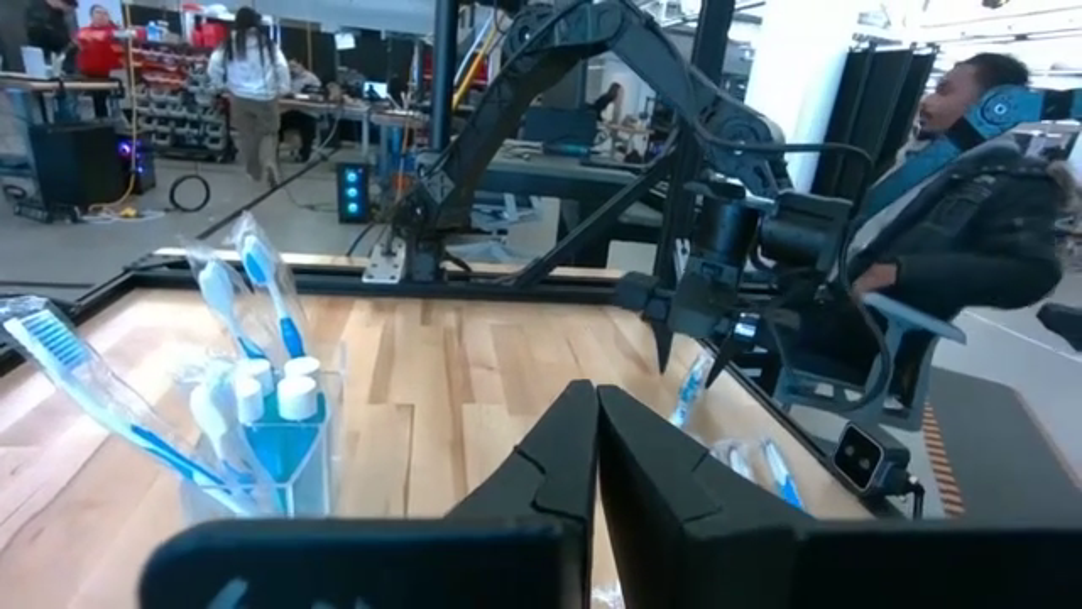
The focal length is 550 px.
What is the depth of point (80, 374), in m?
0.248
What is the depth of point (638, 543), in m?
0.077
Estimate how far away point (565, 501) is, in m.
0.062
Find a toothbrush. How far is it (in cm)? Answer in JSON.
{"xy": [39, 330], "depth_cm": 23.8}
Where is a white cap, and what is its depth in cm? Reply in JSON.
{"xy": [298, 406], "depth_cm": 35.1}
